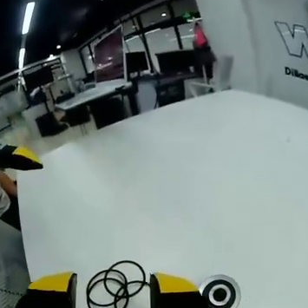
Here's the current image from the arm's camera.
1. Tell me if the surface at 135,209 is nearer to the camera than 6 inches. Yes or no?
no
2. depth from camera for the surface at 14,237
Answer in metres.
about 0.202 metres
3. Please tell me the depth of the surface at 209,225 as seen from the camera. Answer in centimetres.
about 20.7 centimetres
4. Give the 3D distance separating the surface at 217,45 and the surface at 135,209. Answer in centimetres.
about 244.3 centimetres
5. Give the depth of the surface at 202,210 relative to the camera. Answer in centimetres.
about 23.0 centimetres
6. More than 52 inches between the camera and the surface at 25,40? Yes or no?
yes
